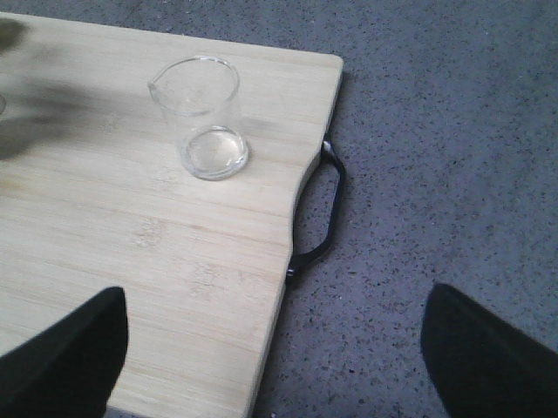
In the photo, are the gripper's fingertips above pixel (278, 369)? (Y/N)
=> Y.
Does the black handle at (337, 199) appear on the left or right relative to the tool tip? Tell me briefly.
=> Confirmed: right.
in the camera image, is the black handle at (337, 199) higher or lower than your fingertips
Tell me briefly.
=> The black handle at (337, 199) is higher in the camera image.
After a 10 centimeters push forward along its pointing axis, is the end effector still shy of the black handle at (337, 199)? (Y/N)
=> Y
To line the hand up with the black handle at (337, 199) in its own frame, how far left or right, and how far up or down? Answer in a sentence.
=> Go 3.6 centimeters to the right and 2.3 centimeters down.
